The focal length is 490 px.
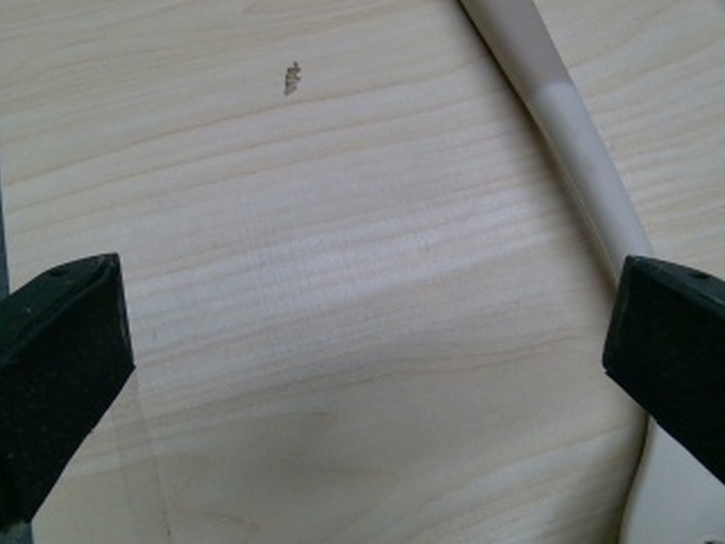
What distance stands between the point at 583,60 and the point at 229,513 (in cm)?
20.3

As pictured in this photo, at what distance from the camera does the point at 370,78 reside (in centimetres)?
18.8

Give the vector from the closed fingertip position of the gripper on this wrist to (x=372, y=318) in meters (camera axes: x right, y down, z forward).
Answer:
(0.000, 0.013, 0.044)

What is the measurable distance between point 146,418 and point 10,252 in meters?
0.075

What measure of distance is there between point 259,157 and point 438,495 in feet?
0.406

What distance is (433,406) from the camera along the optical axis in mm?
148

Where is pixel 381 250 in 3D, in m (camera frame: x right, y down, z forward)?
(0.006, -0.007, 0.164)

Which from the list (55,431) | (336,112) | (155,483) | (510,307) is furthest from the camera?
(336,112)

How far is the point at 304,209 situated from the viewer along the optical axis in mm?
168

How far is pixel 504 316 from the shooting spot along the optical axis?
15.9 centimetres

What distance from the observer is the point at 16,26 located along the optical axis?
0.189 m

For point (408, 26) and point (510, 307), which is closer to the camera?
point (510, 307)

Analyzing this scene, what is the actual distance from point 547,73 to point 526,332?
0.088 meters

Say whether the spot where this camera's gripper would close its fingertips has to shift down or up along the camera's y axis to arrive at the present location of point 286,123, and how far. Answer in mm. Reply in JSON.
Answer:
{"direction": "up", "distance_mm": 57}

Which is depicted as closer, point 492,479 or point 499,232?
point 492,479

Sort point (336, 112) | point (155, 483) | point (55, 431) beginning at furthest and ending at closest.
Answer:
1. point (336, 112)
2. point (155, 483)
3. point (55, 431)

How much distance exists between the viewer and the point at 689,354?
0.256 feet

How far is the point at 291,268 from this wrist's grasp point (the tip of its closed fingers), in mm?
55

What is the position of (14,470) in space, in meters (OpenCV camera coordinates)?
(-0.043, 0.025, 0.058)

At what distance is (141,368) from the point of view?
0.147 meters

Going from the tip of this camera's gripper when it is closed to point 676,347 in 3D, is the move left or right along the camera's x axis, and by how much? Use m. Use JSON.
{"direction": "right", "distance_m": 0.047}

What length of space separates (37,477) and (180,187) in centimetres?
12.2

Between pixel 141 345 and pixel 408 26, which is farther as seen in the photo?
pixel 408 26

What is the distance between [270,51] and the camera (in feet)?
0.625

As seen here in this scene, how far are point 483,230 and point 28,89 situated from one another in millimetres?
178

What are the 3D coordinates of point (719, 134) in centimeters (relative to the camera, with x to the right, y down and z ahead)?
(13.0, -5.0, 18.7)

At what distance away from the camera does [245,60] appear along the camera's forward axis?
188mm
